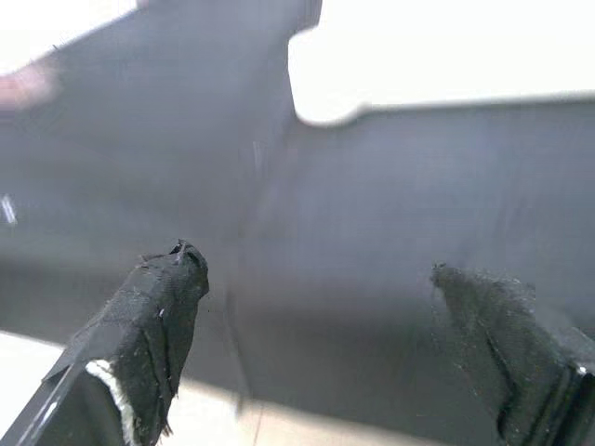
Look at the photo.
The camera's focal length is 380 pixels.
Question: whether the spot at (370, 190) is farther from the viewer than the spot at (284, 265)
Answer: yes

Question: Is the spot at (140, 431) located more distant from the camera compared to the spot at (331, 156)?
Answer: no

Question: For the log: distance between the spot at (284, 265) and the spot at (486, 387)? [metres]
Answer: The distance is about 0.147 m.

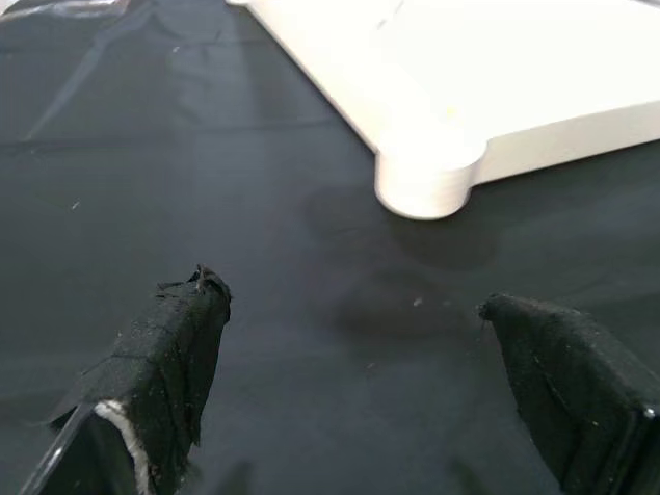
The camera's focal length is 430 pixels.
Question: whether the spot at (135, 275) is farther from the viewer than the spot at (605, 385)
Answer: yes

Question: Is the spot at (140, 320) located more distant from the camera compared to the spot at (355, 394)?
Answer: no

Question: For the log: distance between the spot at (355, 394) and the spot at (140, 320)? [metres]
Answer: The distance is about 0.126 m.

